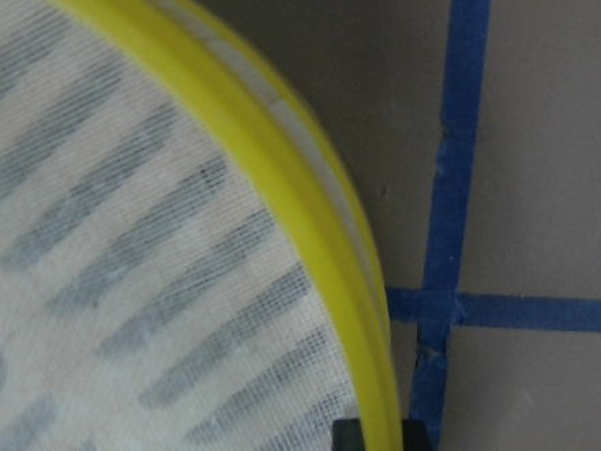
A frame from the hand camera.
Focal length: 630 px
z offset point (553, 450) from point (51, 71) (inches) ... 1.8
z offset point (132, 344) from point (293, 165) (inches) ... 1.9
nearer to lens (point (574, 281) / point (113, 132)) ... point (113, 132)
